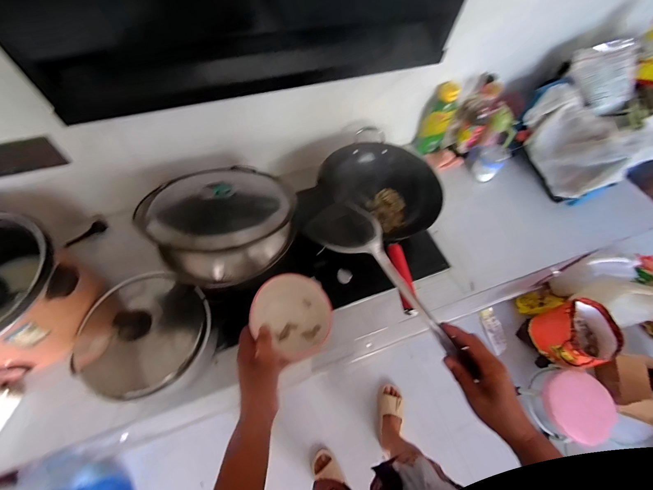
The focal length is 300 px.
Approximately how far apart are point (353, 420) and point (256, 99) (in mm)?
1322

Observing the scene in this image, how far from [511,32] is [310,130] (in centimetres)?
89.2

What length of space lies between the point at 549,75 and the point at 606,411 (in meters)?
1.249

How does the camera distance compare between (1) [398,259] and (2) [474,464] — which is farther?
(2) [474,464]

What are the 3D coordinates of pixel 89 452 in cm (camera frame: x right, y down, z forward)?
(-82.9, 72.7, 104.9)

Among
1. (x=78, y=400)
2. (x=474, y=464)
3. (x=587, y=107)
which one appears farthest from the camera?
(x=474, y=464)

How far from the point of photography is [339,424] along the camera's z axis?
52.65 inches

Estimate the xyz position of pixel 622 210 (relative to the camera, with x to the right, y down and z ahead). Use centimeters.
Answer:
(100.1, -11.6, 101.5)

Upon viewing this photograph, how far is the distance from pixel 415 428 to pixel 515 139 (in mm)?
1183

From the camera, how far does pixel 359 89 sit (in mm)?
877

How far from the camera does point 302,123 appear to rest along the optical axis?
93.3 centimetres

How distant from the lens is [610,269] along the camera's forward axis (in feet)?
4.395

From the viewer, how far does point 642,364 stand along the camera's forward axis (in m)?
1.301

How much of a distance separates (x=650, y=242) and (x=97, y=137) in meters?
2.018

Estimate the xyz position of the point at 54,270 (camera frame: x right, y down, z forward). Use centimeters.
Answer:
(-54.4, 5.0, 59.9)

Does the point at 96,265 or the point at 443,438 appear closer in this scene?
the point at 96,265

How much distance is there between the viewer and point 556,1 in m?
1.010

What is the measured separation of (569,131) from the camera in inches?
34.36

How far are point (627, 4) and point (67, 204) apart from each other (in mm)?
1779

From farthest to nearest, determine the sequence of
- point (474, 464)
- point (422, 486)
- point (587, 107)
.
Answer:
1. point (474, 464)
2. point (587, 107)
3. point (422, 486)

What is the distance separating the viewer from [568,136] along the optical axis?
879mm

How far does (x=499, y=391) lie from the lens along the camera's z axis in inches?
15.96

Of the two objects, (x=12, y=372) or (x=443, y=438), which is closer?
(x=12, y=372)
